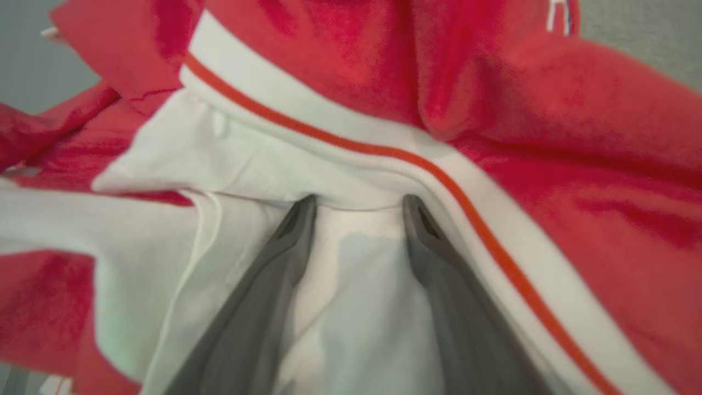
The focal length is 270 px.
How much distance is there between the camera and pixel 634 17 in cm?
11.1
